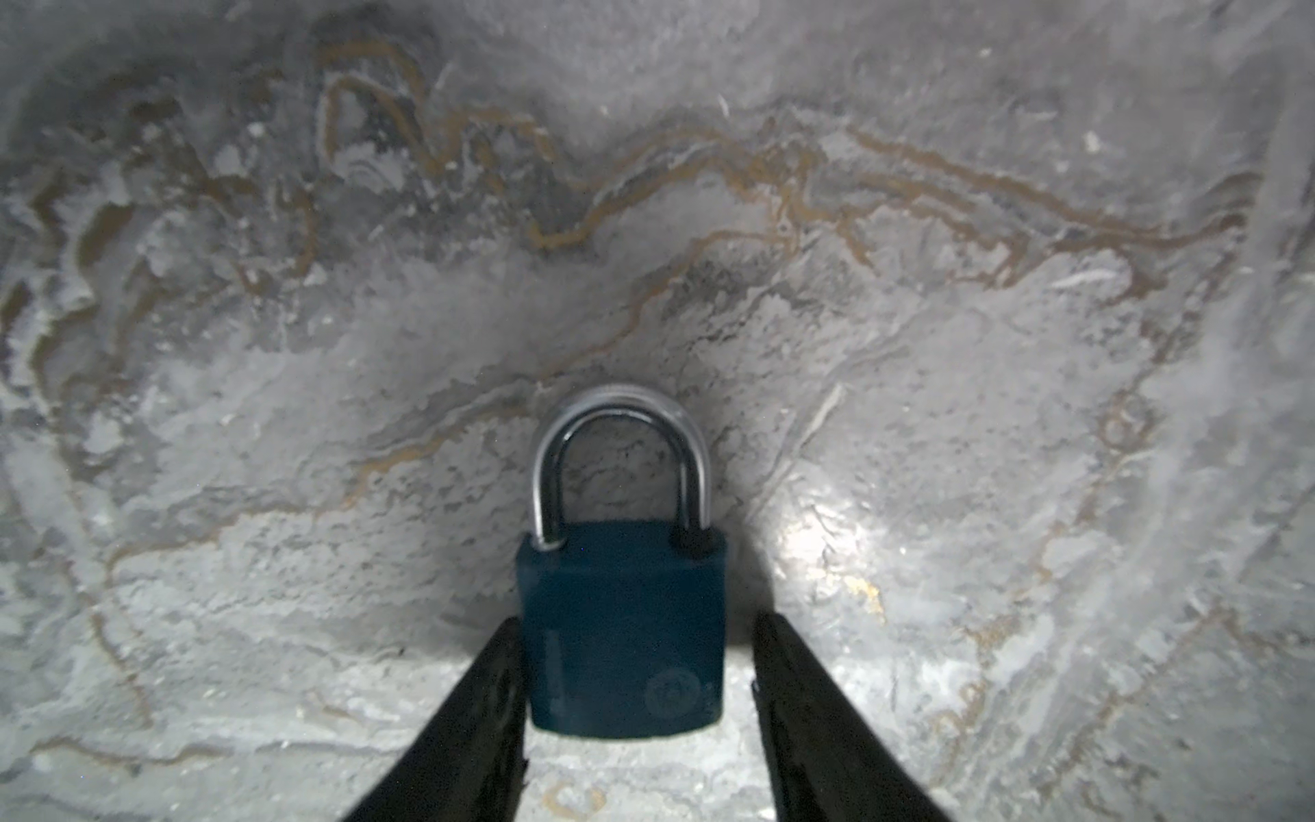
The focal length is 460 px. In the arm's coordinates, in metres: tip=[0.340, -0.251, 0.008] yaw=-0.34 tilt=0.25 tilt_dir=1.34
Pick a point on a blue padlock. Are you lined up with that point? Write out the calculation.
Blue padlock: at (624, 627)
Spot straight below the gripper: (642, 650)
Offset right in the image: about -0.003 m
Offset up in the image: about 0.013 m
Image right, in the arm's axes = (cos(yaw), sin(yaw)) = (cos(-0.34), sin(-0.34)) = (0.943, -0.333)
Image up, in the arm's axes = (-sin(yaw), cos(yaw)) = (0.333, 0.943)
Move = offset right * image right + offset up * image up = -0.003 * (0.943, -0.333) + 0.013 * (0.333, 0.943) = (0.002, 0.013) m
New position = tip + move = (0.340, -0.251) + (0.002, 0.013) = (0.342, -0.238) m
Distance to move = sqrt(0.002^2 + 0.013^2) = 0.013 m
Lined up (within 0.02 m)? 0.013 < 0.02, so yes
